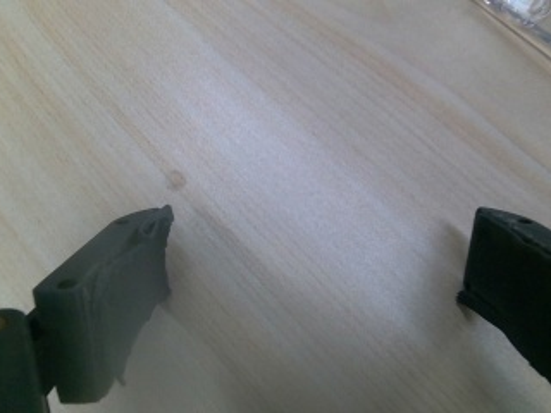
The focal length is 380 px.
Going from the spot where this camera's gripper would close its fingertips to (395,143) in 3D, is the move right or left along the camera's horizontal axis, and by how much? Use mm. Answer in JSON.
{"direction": "right", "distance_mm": 25}

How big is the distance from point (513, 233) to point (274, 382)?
0.216ft

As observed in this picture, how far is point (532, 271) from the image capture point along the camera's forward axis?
0.069 meters

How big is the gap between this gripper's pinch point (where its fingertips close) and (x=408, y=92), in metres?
0.053

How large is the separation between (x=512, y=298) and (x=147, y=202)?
0.094m

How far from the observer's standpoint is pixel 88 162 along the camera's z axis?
0.373 ft

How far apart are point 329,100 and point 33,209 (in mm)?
94

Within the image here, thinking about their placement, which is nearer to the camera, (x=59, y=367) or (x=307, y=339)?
(x=59, y=367)

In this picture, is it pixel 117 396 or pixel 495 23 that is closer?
pixel 117 396

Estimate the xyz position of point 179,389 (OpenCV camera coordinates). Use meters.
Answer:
(-0.024, 0.047, 0.096)

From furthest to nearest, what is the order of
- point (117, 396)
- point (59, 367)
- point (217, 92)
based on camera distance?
point (217, 92) → point (117, 396) → point (59, 367)

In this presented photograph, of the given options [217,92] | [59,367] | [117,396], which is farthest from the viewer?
[217,92]

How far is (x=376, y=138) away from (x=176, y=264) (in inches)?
2.72

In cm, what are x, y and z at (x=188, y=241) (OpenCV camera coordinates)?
(-2.4, 1.0, 10.6)

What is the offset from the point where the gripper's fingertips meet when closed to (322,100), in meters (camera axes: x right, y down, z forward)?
(0.004, -0.040, 0.005)

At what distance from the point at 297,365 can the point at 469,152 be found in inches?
3.11

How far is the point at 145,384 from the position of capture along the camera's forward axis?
0.315ft

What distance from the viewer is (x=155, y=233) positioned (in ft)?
0.270

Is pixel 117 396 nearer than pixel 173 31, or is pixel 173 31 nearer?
pixel 117 396

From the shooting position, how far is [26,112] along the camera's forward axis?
11.9 cm

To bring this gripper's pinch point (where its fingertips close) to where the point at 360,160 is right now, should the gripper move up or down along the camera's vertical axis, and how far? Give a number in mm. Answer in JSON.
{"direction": "up", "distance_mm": 20}

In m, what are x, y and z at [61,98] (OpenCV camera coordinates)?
(-0.069, -0.035, 0.120)

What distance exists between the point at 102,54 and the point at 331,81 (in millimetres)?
76

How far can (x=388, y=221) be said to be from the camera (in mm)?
106

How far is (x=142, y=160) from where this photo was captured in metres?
0.113

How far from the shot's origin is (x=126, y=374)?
0.097 metres

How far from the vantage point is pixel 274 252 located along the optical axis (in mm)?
105
